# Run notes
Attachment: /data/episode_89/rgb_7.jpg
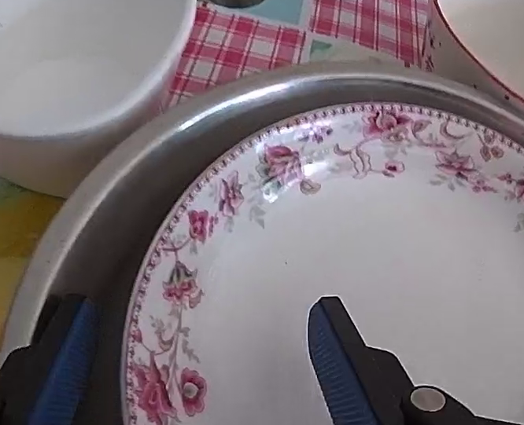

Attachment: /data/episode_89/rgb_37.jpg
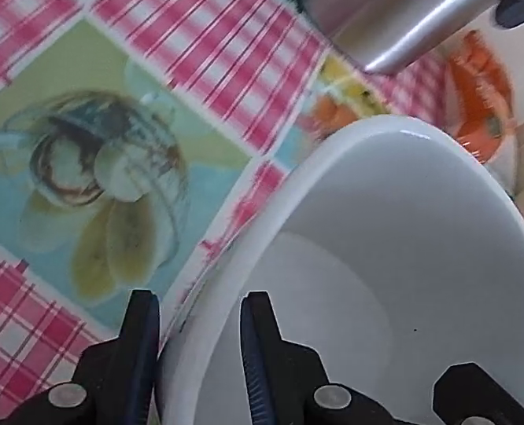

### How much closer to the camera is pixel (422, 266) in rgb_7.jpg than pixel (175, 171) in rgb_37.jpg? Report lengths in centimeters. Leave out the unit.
5.2

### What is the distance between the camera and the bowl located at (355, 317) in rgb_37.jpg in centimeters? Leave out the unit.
16.3

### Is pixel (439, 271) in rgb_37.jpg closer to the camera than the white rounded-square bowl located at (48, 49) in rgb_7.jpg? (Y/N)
Y

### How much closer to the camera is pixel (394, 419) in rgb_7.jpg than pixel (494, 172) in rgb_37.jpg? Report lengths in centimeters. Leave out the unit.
29.0

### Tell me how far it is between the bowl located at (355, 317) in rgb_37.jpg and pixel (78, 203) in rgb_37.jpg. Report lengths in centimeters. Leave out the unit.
11.8

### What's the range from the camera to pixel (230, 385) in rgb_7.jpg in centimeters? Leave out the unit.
13.4

